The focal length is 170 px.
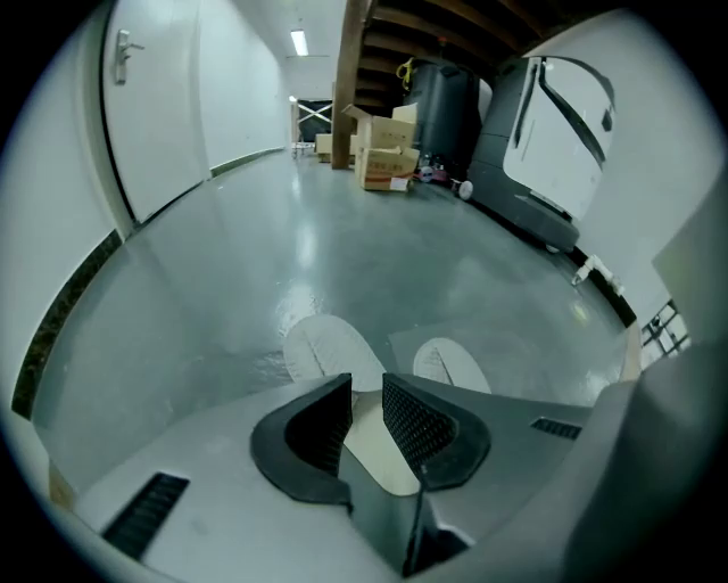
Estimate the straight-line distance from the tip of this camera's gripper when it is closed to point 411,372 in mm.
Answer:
146

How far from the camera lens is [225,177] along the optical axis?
1171 mm

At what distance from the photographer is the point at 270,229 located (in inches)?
19.07

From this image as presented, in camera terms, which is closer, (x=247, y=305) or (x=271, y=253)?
(x=247, y=305)

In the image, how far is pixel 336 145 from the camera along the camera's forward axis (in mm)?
1140

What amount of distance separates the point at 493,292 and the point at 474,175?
0.970 meters

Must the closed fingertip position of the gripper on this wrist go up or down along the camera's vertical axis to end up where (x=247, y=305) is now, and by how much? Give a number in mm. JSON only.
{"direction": "up", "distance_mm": 27}

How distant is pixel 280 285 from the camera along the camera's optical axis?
325mm

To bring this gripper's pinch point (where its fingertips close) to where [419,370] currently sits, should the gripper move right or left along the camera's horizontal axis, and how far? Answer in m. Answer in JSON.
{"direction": "right", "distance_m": 0.067}

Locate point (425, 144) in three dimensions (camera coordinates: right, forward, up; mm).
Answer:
(466, 1083, 1174)

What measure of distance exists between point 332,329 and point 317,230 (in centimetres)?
37.4

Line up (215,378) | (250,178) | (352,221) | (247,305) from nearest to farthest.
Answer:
1. (215,378)
2. (247,305)
3. (352,221)
4. (250,178)

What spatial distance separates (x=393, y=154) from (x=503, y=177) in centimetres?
61.3

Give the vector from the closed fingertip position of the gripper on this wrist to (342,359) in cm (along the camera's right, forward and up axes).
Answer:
(-3.7, 8.4, -2.6)

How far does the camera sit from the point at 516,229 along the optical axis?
0.801 m

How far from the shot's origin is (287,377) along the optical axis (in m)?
0.207

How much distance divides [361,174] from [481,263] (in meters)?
0.858

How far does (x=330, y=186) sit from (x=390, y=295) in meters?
0.861

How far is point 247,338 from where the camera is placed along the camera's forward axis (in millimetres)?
237

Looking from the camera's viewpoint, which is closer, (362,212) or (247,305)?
(247,305)

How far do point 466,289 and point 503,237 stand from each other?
1.868 feet

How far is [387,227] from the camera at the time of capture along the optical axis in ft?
1.830

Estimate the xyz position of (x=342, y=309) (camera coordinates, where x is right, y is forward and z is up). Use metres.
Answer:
(-0.043, 0.301, -0.031)

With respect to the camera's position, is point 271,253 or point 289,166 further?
point 289,166

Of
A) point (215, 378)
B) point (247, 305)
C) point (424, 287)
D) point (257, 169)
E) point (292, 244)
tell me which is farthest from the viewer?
point (257, 169)

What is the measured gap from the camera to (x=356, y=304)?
1.026 ft

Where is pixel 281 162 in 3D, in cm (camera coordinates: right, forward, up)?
(-104.2, 167.6, 157.3)
